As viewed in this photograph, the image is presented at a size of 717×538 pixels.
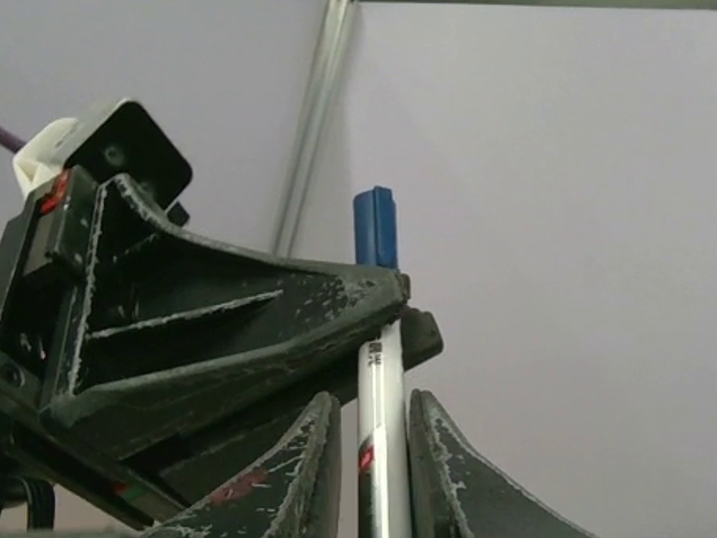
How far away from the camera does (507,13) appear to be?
896 millimetres

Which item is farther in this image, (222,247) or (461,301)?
(461,301)

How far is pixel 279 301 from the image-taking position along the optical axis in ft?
0.554

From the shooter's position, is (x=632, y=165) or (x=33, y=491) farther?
(x=632, y=165)

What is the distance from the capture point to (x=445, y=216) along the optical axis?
0.895 meters

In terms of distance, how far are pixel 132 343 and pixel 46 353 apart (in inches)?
1.07

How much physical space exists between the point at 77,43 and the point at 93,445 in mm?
650

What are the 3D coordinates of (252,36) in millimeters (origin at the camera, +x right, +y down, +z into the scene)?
(-135, -297, 901)

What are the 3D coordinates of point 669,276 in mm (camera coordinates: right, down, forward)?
(346, 8, 739)

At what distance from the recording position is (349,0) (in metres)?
1.010

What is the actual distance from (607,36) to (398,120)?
28.9 centimetres

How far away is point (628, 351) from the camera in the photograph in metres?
0.748

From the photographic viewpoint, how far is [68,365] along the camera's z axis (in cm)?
16.8

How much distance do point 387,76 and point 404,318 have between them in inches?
34.04

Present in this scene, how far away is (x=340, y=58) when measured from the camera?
3.325 ft

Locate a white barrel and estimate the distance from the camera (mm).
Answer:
(384, 447), 127 mm

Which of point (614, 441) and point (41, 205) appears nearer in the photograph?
point (41, 205)

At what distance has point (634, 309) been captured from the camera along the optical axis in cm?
75.1
